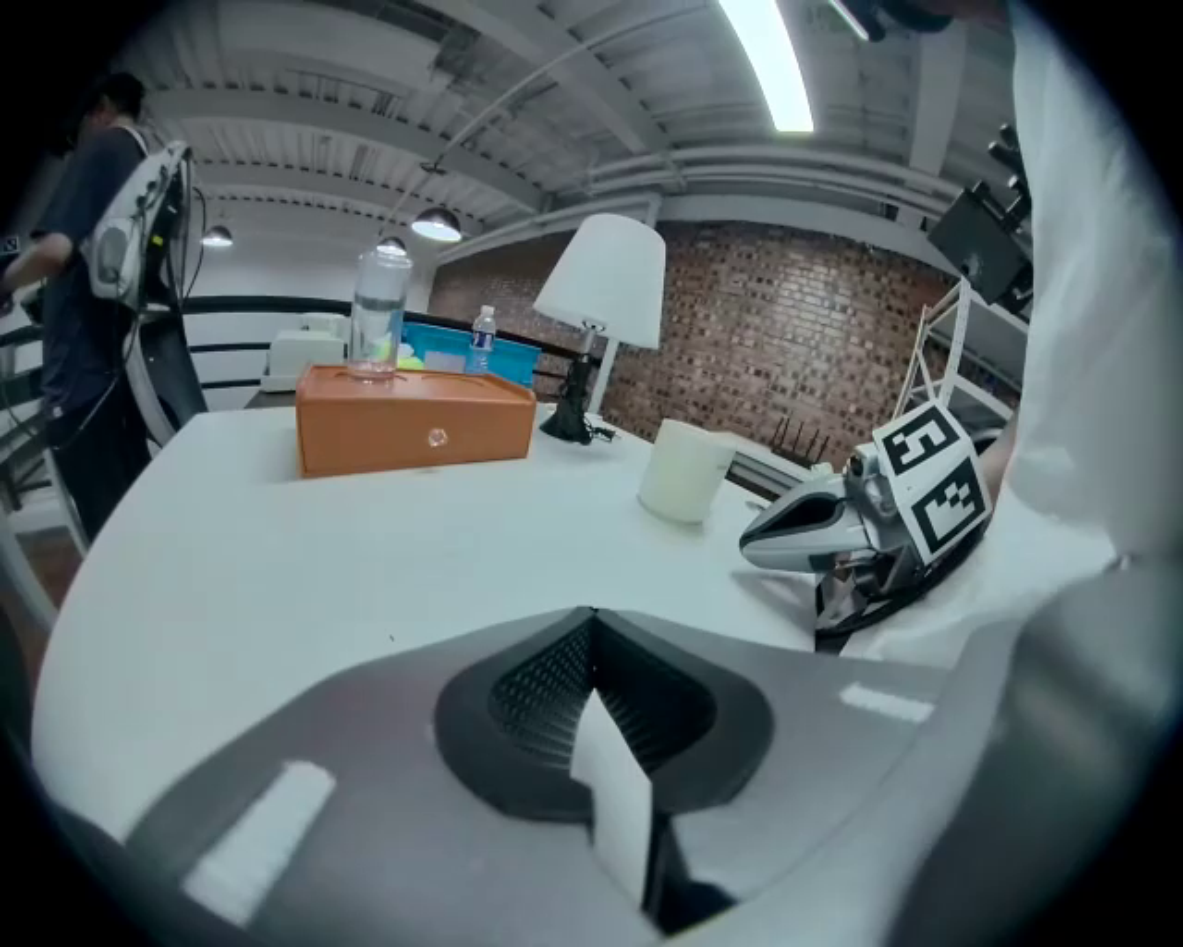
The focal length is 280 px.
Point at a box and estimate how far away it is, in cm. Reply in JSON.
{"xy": [416, 418], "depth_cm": 23.3}
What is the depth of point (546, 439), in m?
0.458
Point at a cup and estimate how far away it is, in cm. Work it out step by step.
Pixel: (688, 468)
Edge pixels: (671, 518), (700, 430)
Apparent size = sqrt((700 - 671)^2 + (518 - 430)^2) = 93 px
Physical size: about 9.9 cm
Depth = focal length * physical size / apparent size = 280 * 9.9 / 93 = 29.8 cm
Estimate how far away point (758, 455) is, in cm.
122.5
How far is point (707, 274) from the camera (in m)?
1.908
